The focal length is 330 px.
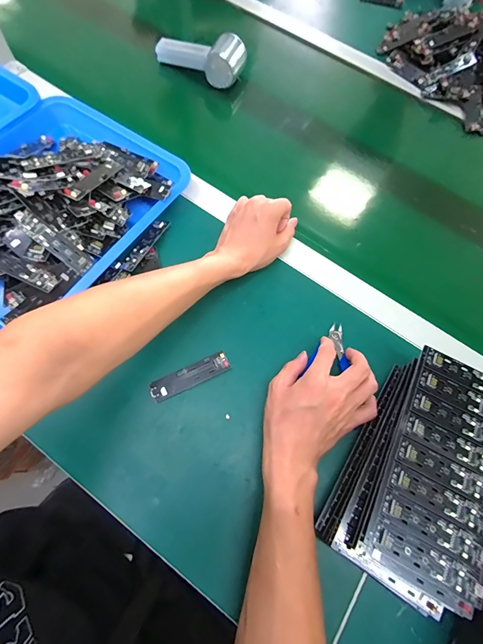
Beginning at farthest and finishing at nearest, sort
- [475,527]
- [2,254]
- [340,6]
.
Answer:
[340,6]
[2,254]
[475,527]

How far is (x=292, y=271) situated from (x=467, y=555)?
332 millimetres

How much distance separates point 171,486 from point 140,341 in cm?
15.4

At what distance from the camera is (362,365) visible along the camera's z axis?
1.140ft

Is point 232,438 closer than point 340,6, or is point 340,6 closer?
point 232,438

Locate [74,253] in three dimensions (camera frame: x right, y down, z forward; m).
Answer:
(-0.194, -0.080, 0.384)

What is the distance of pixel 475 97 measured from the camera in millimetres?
592

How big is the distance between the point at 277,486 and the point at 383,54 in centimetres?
78.2

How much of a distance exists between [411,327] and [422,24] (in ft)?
2.123

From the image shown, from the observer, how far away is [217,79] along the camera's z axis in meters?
0.565

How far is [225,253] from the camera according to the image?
15.29 inches

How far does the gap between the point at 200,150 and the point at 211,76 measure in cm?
64.3

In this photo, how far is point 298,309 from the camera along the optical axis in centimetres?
42.3

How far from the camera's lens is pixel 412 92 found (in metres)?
0.621

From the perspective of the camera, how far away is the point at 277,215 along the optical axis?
0.416m

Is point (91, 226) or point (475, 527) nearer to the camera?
point (475, 527)

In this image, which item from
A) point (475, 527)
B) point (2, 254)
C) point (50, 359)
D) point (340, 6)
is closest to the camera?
point (50, 359)

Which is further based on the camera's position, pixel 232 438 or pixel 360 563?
pixel 232 438

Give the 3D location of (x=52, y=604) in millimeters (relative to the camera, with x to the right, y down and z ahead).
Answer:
(-225, 335, 393)

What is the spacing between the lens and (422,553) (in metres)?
0.275

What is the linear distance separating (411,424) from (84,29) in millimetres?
1641

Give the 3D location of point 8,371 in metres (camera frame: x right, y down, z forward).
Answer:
(-0.154, 0.032, 0.219)

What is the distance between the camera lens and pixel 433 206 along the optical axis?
1.760 feet
